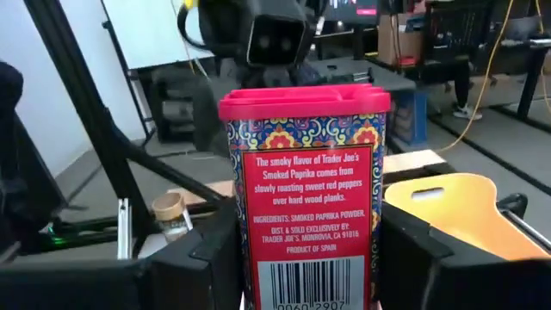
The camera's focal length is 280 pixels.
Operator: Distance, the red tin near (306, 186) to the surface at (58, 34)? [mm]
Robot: About 532 millimeters apart.
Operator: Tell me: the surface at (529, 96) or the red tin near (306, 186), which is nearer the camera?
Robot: Should be the red tin near (306, 186).
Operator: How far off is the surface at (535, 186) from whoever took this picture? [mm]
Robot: 1876 millimeters from the camera.
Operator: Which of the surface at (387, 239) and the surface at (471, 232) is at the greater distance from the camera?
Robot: Farther: the surface at (471, 232)
